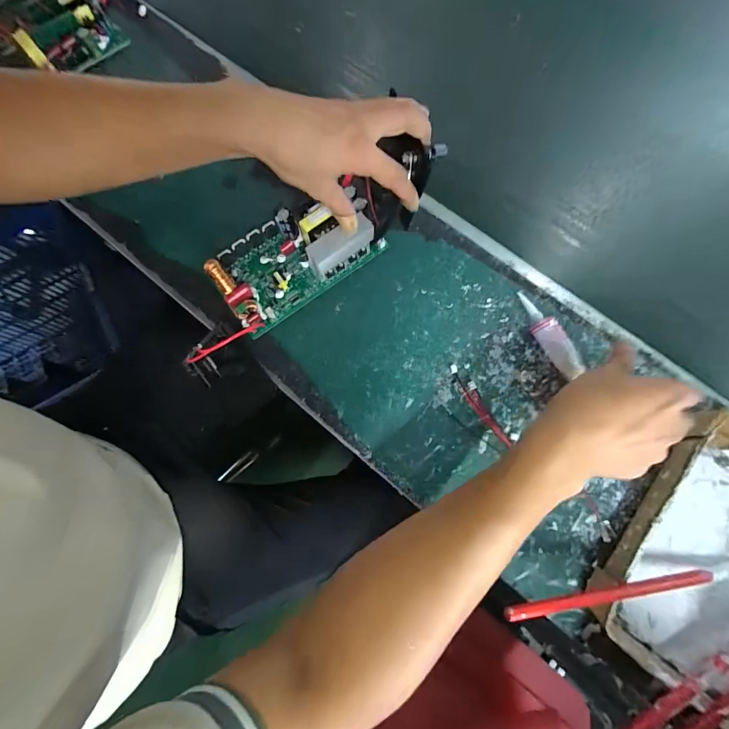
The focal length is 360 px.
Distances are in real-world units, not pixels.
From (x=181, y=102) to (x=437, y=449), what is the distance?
1.189ft

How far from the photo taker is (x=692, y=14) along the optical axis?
0.743 m

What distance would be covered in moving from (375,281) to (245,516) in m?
0.382

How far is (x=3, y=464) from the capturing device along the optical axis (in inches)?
9.68

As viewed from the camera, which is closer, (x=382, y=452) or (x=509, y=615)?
(x=509, y=615)

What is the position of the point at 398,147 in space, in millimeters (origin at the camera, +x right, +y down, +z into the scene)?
(31, -197, 325)

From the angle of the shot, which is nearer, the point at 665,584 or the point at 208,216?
the point at 665,584

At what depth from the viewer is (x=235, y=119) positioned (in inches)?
10.08

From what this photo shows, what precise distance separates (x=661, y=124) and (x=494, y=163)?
17.31 inches

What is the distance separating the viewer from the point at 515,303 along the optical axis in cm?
40.1

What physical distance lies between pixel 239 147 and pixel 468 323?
0.274 m

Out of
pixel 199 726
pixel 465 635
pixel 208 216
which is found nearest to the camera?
pixel 199 726

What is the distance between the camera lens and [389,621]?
0.227m

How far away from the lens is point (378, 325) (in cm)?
40.2

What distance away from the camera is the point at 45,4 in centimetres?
47.3

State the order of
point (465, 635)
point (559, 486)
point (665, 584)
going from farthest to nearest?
point (465, 635) → point (665, 584) → point (559, 486)

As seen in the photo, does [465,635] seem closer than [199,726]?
No

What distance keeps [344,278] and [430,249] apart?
10.8 centimetres

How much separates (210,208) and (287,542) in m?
0.461

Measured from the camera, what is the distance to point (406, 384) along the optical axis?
38.6 centimetres

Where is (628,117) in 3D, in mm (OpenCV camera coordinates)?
(696, -650, 941)

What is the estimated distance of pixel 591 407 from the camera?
0.245 metres

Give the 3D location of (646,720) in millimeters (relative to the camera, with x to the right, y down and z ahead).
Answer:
(222, 281, 281)
